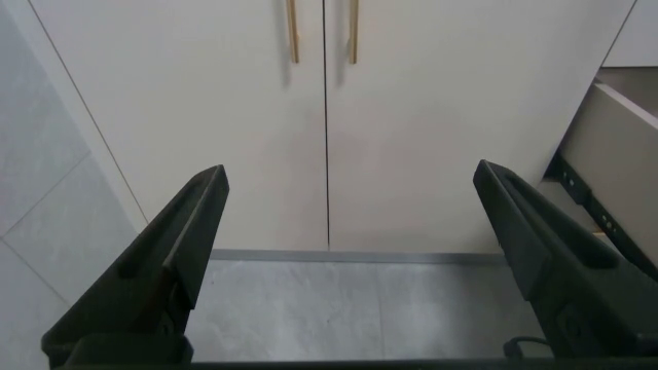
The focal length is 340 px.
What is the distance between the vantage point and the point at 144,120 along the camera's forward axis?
0.562 m

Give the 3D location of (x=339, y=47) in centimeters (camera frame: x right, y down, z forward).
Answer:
(2.1, -20.1, 47.0)

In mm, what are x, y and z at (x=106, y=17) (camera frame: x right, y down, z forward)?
(-303, -238, 457)

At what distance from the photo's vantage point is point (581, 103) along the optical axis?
53.2 cm

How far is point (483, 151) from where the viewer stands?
57.3 cm

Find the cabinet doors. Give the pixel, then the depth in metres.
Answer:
[329, 122], 0.550 metres

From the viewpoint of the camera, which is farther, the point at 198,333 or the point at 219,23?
the point at 198,333

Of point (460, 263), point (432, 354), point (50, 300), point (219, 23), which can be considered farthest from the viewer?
point (460, 263)

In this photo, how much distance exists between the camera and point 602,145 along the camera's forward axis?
0.486 metres

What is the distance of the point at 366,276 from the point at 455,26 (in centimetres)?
58.7

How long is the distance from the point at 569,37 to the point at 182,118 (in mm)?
591

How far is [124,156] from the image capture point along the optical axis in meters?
0.613

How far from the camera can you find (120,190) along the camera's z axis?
2.190 ft

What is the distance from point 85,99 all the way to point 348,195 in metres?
0.479

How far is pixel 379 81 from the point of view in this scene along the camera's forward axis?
1.642ft

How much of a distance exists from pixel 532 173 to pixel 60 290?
2.790ft

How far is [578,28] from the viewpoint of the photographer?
438 millimetres

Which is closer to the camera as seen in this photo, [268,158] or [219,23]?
[219,23]
